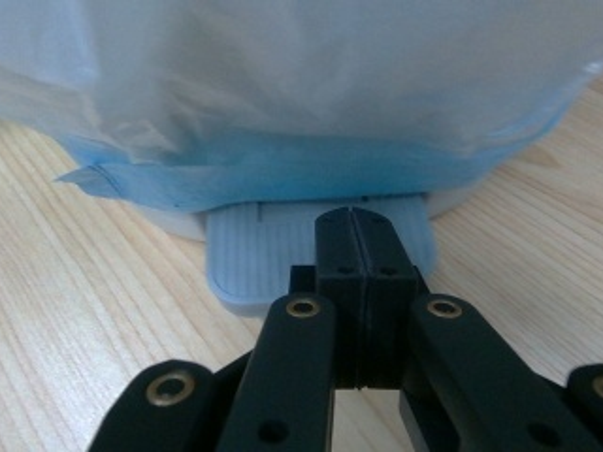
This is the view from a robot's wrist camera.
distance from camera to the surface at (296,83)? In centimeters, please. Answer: ~7.7 cm
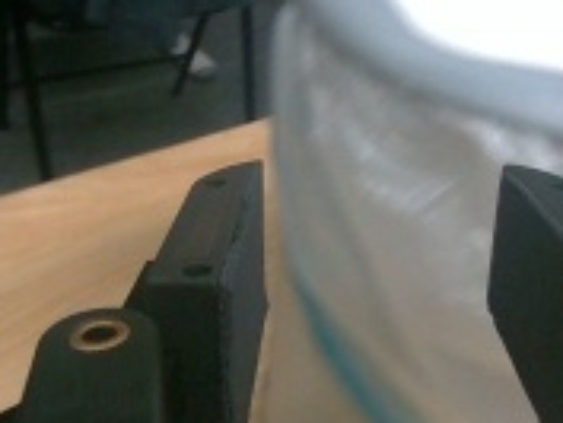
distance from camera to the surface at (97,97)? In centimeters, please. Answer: ~172.8 cm
